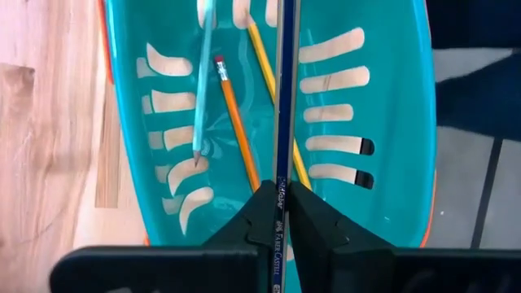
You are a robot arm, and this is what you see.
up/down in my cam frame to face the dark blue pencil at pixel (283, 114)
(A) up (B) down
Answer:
A
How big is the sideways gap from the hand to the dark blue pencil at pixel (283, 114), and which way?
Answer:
left 0.1 inches
